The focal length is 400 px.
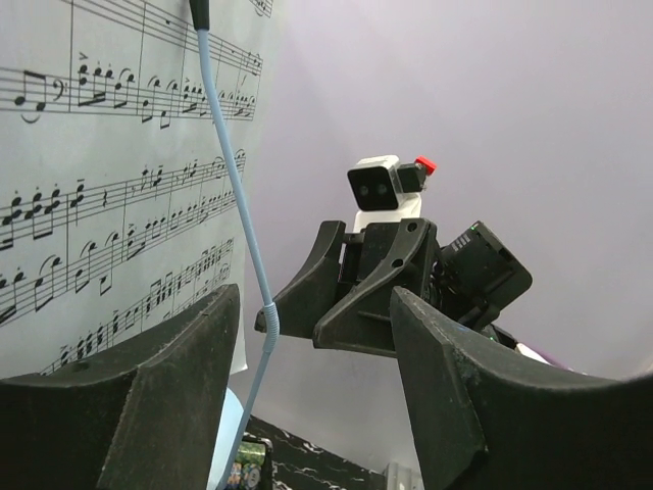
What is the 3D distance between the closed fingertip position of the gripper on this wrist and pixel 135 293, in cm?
6.1

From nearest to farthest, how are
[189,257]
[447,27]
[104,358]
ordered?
1. [104,358]
2. [189,257]
3. [447,27]

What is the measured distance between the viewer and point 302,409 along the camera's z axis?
80.5cm

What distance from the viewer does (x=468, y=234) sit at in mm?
358

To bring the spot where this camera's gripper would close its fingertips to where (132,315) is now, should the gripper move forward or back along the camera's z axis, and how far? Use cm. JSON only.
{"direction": "back", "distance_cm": 2.0}

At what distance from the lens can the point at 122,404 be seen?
0.200 ft

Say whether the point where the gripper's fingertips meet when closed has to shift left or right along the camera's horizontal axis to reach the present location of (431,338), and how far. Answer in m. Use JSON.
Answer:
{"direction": "right", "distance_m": 0.029}

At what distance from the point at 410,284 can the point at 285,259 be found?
44.2 cm

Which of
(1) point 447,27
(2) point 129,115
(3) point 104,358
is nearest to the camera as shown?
(3) point 104,358

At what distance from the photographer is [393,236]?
308mm

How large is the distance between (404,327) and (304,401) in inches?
28.77

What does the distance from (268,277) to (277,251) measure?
0.050 m

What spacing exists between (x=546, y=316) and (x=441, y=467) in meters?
0.659

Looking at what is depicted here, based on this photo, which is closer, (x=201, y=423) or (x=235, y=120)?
(x=201, y=423)

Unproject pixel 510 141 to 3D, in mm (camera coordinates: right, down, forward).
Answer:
(279, -155, 577)

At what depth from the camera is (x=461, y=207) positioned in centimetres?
61.9

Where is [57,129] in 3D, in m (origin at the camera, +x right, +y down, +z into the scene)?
(-0.054, -0.024, 0.081)

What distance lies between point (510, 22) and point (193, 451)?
2.074 ft

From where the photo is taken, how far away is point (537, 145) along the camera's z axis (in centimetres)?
57.3

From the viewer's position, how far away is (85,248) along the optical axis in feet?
0.324

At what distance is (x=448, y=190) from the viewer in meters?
0.615

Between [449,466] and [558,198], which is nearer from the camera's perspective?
[449,466]

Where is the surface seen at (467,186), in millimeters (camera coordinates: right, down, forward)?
(227, -95, 608)

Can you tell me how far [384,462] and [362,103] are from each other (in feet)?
2.257

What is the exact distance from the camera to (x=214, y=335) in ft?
0.378

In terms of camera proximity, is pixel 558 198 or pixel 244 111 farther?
pixel 558 198

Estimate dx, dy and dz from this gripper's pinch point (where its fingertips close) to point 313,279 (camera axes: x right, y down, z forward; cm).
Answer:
(-0.2, 0.5, 15.7)
